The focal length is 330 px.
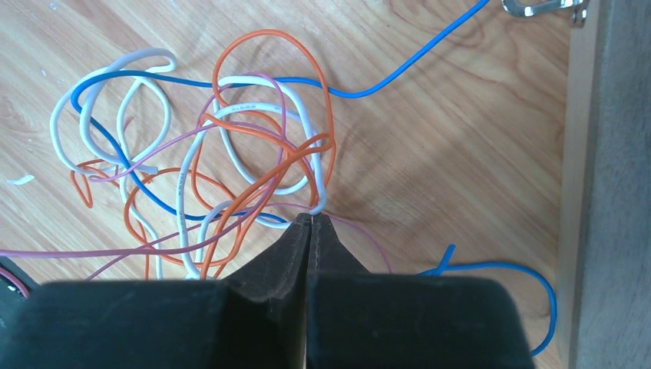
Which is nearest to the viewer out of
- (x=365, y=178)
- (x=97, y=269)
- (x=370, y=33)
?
(x=370, y=33)

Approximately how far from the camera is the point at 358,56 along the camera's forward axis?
0.406 feet

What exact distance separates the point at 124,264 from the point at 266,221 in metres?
0.136

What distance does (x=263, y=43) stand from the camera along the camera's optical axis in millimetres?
134

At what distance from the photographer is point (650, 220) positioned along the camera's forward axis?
0.299ft

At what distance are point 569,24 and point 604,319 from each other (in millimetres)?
94

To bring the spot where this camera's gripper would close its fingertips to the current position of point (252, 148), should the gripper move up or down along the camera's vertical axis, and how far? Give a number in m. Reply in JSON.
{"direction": "up", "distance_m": 0.034}

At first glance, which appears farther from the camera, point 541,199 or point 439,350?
point 541,199

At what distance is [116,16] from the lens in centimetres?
15.3

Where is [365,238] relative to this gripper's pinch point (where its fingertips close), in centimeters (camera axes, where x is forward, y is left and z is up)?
(0.6, -2.6, -0.8)

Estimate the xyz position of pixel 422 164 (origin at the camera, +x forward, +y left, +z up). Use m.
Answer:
(0.132, -0.040, 0.007)

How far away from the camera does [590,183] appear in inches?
3.66

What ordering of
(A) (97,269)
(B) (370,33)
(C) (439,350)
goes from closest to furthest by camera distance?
(C) (439,350) → (B) (370,33) → (A) (97,269)

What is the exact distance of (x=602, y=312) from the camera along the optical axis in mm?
106

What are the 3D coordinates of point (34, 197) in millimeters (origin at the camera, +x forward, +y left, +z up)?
(240, 212, -11)

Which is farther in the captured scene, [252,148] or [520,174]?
[252,148]

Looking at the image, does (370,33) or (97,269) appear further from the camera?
(97,269)

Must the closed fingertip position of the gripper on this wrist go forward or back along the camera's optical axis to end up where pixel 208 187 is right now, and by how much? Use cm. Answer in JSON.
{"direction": "forward", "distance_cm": 2.7}

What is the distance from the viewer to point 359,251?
0.160 m

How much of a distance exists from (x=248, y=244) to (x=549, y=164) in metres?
0.146

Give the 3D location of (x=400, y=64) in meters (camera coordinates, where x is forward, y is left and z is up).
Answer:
(0.120, -0.028, 0.043)

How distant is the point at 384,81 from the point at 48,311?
115mm

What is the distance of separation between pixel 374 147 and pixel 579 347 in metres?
0.101

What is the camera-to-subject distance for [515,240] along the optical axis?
0.131 m

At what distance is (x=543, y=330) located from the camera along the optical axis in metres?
0.143

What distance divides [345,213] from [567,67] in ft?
0.321

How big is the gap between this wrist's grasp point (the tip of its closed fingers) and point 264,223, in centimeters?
3.2
